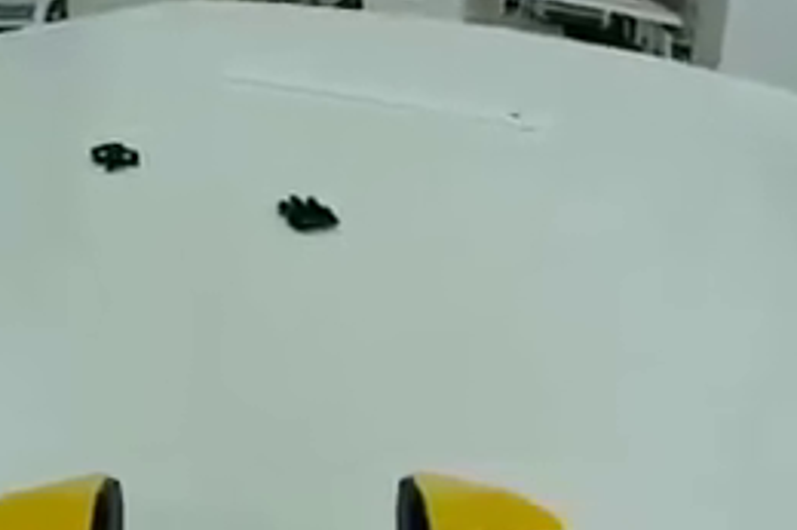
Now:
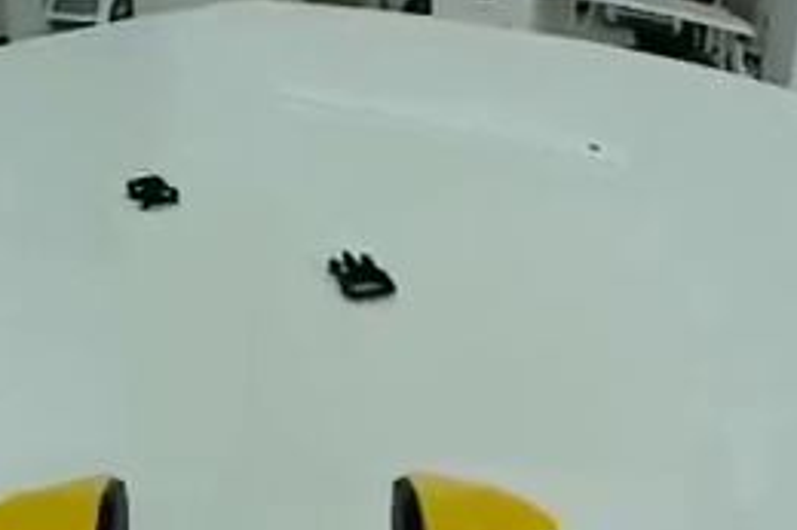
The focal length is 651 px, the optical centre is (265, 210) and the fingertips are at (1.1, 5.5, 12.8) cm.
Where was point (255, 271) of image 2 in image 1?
[217, 243]
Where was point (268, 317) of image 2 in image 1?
[230, 294]
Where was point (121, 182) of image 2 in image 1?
[84, 149]
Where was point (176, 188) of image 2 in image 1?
[136, 151]
